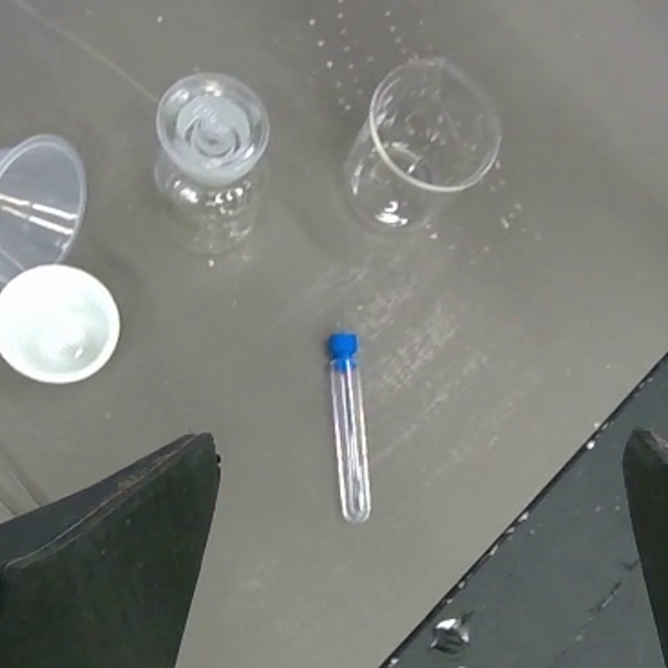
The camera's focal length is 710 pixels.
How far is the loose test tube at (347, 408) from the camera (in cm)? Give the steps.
True size ≈ 8.9 cm
Endpoints: (341, 332), (357, 521)
Size in pixels = √((357 - 341)² + (521 - 332)²) = 190 px
Depth = focal length · true size / size in pixels = 710 · 8.9 / 190 = 33.3 cm
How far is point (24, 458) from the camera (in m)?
0.295
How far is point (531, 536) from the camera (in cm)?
35.6
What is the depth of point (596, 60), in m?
0.411
